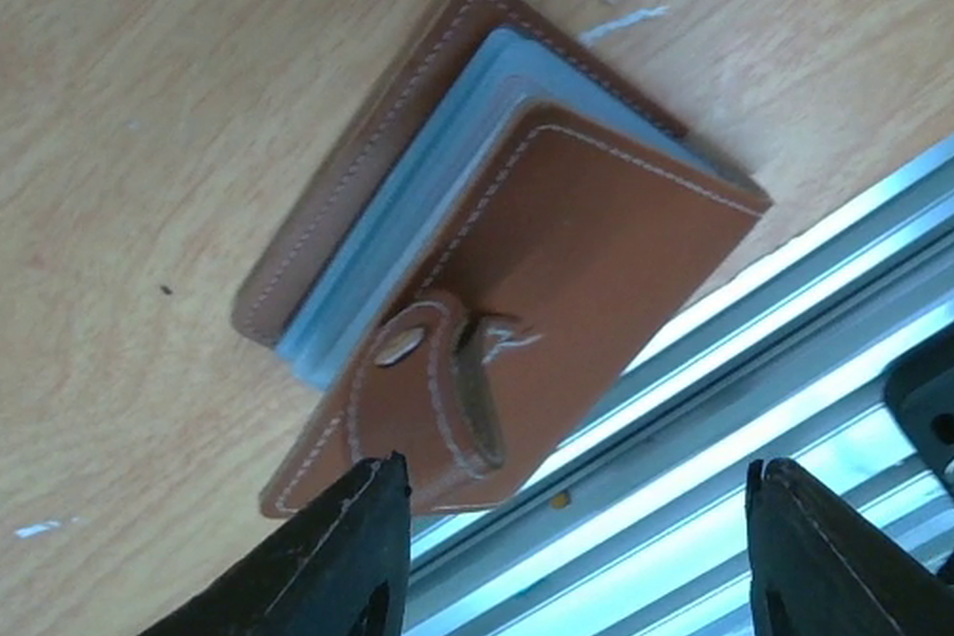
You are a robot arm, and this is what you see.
Input: What is the two-direction offset between the gripper axis and the wallet seen at <510, 219>?
Output: left: 1.3 centimeters, up: 1.6 centimeters
Input: The wallet seen at <510, 219>: how far in front of the fingers, along the direction the hand points?
Output: approx. 5.1 centimeters
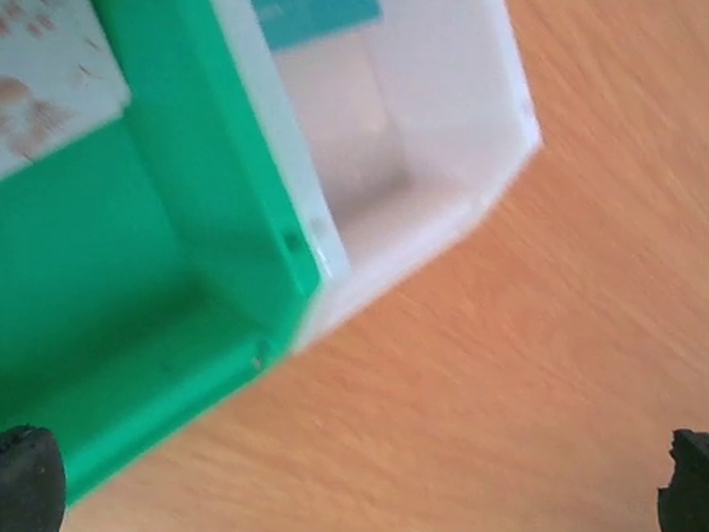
Input: The green tray seen at <125, 281>: how far in front of the fingers, along the direction the hand points?
Output: approx. 13.9 centimeters
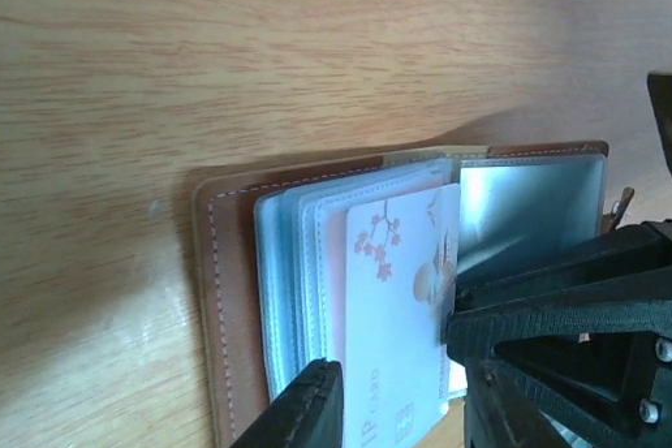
Input: The card holder seen at <224, 198>: how far in front of the fingers, along the direction the hand points?
Output: approx. 3.6 centimeters
